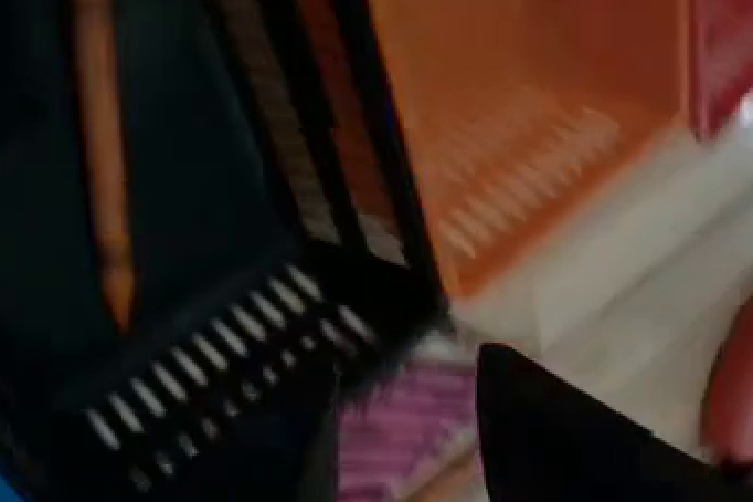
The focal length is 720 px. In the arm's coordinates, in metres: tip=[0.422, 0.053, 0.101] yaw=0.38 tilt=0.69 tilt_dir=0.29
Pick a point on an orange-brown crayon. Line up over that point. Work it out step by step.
Orange-brown crayon: pixel (98, 133)
Going straight down, the gripper lands at: (128, 193)
Offset right in the image ≈ -0.006 m
Offset up in the image ≈ 0.017 m
Image right, in the arm's axes = (cos(yaw), sin(yaw)) = (cos(0.38), sin(0.38)) = (0.929, 0.371)
Image up, in the arm's axes = (-sin(yaw), cos(yaw)) = (-0.371, 0.929)
Move = offset right * image right + offset up * image up = -0.006 * (0.929, 0.371) + 0.017 * (-0.371, 0.929) = (-0.012, 0.014) m
Target = tip + move = (0.422, 0.053) + (-0.012, 0.014) = (0.410, 0.067) m
Distance to move = sqrt((-0.012)^2 + 0.014^2) = 0.018 m
Lined up to begin with (within 0.02 m)? 0.018 < 0.02, so yes
